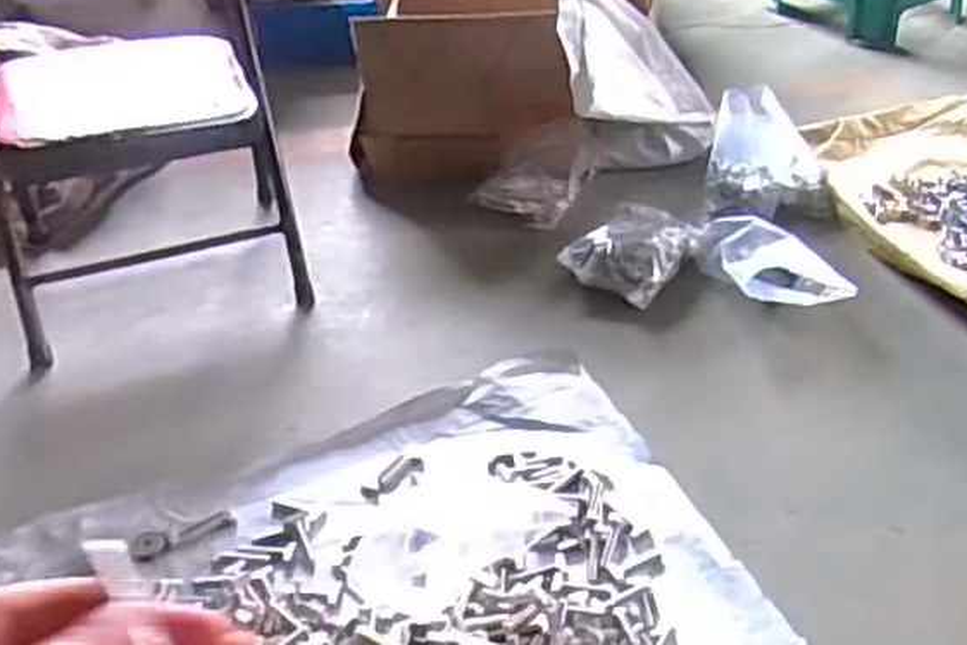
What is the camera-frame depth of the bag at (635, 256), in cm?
129.8
